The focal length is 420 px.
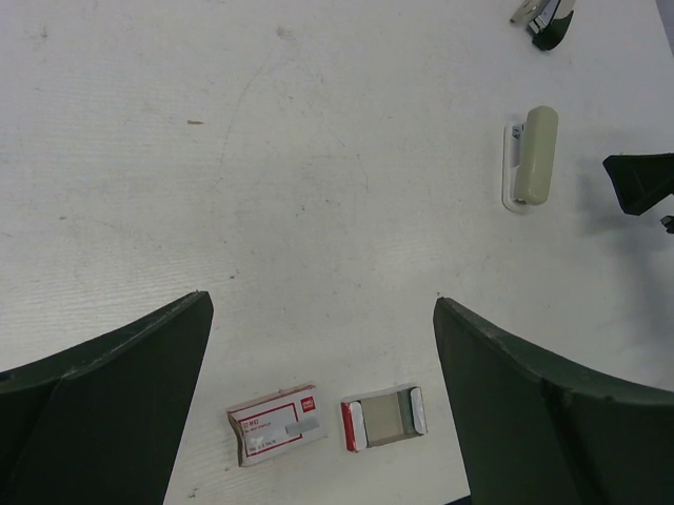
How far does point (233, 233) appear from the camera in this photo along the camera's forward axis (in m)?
0.332

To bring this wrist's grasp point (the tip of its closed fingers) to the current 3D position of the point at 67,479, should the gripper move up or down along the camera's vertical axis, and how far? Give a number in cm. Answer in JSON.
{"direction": "down", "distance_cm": 2.3}

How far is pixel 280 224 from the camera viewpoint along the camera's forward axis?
0.347m

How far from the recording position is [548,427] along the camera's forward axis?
6.8 cm

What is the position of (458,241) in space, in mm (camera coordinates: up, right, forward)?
(15, 122, 408)

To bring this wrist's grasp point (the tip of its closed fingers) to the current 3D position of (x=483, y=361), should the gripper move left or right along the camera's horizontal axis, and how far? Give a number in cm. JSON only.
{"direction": "right", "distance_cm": 4.0}

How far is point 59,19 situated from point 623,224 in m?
0.614

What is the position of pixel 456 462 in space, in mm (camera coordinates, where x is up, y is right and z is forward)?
(-180, 106, 359)

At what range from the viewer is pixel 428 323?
0.377 metres

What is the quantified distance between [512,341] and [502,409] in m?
0.018

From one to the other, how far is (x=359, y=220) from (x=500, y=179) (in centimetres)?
18.0

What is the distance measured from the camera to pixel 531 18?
0.500 metres

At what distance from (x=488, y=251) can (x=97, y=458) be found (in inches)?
15.61

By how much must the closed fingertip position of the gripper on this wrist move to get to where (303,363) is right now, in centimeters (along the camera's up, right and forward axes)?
(-6.8, -2.0, 18.1)

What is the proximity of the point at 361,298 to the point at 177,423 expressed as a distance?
0.249 meters

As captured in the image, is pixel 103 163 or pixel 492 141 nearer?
pixel 103 163

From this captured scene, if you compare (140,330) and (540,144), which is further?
(540,144)

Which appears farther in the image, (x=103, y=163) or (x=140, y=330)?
(x=103, y=163)

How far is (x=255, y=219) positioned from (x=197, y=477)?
19.5cm

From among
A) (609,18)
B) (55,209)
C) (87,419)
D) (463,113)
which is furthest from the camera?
(609,18)

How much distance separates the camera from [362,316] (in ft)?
1.168

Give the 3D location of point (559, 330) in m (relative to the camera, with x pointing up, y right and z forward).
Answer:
(-0.077, 0.236, 0.431)

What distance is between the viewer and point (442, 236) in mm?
403

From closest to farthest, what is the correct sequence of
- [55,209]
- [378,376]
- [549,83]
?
[55,209] → [378,376] → [549,83]

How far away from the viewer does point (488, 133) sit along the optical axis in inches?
17.81

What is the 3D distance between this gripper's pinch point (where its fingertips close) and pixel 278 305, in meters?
0.189

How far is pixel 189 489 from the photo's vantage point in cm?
28.4
